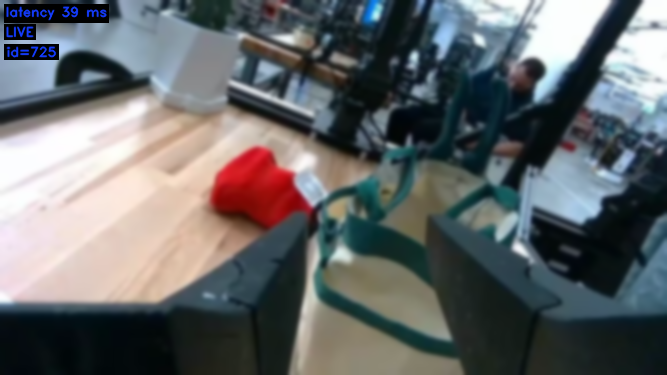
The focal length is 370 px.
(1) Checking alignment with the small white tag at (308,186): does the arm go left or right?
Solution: From the hand's current position, the small white tag at (308,186) is to the left.
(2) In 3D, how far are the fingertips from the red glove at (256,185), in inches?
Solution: The distance separating the red glove at (256,185) from the fingertips is 12 in.
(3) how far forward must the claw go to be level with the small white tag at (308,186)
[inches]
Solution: Only counting the approach direction, the small white tag at (308,186) is forward of the fingertip plane by 10 in.
